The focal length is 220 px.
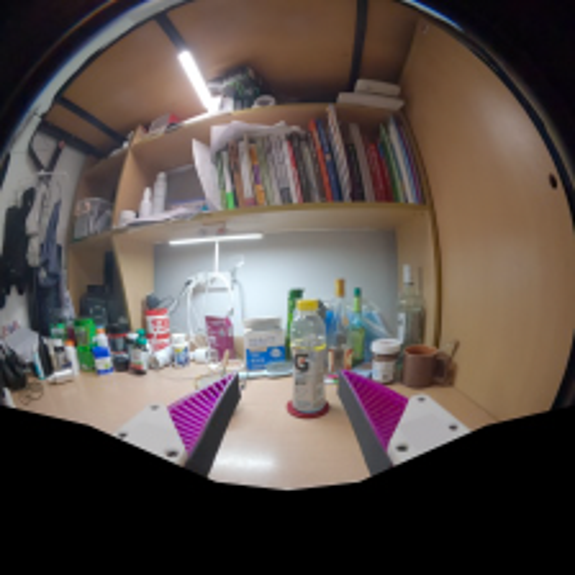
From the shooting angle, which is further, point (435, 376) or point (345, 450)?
point (435, 376)

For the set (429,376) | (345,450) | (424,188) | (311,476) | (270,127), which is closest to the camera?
(311,476)

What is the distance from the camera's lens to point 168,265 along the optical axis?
962 millimetres

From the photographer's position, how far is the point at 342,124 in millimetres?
602

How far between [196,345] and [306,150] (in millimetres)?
784

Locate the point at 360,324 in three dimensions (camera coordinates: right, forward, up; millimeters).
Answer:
(224, 668, -120)

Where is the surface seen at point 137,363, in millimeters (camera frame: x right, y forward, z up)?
(-475, 552, -242)

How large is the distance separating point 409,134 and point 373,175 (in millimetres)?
207

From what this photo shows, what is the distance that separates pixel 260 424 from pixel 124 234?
2.356ft

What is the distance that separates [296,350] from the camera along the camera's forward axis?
417 mm

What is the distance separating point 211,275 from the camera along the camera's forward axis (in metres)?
0.93

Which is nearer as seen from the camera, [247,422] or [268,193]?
[247,422]

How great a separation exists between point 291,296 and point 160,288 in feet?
2.22

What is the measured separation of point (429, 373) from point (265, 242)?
0.78m

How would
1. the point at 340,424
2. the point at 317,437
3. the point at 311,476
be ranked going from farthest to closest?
the point at 340,424, the point at 317,437, the point at 311,476

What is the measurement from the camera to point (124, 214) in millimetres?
557

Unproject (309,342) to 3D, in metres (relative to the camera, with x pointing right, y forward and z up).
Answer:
(0.038, 0.409, -0.105)

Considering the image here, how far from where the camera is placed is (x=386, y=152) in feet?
1.85

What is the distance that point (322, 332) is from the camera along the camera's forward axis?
424 mm

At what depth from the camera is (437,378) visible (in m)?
0.45

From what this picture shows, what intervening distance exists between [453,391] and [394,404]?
510mm

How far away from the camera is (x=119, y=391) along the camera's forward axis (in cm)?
41.1

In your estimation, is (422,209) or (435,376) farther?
(422,209)
